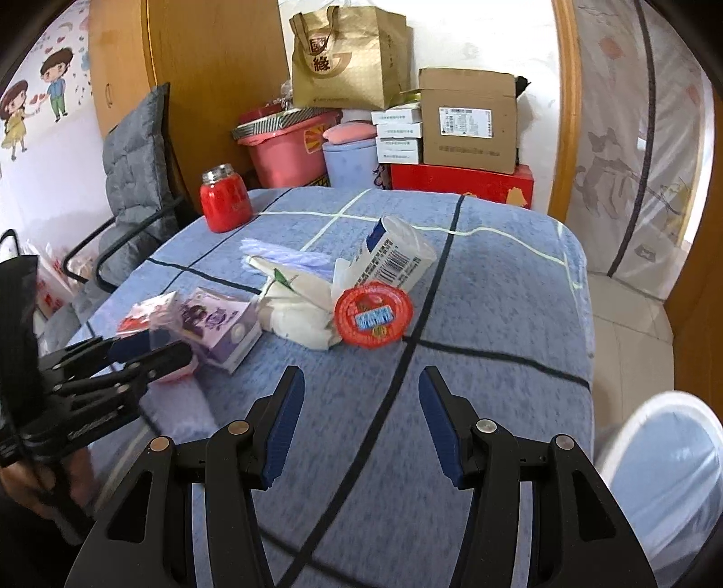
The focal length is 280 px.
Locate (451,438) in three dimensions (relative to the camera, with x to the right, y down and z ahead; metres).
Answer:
(0.028, 0.041, 0.075)

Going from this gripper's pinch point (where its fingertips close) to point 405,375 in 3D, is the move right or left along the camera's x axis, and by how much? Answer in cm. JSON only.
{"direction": "right", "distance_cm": 3.0}

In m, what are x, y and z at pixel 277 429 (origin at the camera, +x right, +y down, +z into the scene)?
(-0.025, 0.038, 0.077)

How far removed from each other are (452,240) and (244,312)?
0.23 meters

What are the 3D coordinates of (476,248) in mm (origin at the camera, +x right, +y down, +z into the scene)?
(124, -59, 273)

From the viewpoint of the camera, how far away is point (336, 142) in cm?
71.8

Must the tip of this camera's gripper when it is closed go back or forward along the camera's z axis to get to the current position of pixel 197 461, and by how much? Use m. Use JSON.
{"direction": "back", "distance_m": 0.069}

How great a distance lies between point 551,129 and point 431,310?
0.77 metres

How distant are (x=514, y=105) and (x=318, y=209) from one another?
21.09 inches

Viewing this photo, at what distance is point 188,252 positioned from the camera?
372mm

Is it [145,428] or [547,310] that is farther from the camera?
[547,310]

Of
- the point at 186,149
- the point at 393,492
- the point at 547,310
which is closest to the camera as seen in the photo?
the point at 393,492

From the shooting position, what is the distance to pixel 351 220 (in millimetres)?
358

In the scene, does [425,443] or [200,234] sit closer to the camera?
[425,443]

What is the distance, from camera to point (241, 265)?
1.027 feet

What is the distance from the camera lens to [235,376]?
19.6 cm

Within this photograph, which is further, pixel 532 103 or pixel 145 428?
pixel 532 103

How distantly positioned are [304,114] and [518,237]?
713 millimetres

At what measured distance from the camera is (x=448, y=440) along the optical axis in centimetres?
7.6

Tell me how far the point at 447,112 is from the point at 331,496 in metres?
0.74

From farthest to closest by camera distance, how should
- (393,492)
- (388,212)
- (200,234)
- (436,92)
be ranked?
(436,92) > (200,234) > (388,212) > (393,492)

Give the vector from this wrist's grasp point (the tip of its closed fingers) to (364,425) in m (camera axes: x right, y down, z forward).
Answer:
(0.002, 0.037, 0.029)

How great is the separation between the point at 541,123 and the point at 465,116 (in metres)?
0.27

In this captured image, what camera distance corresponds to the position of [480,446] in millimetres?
70

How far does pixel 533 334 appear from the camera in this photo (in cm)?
18.3

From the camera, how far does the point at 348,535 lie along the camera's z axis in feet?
0.35

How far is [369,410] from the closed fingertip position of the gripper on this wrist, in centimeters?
4.8
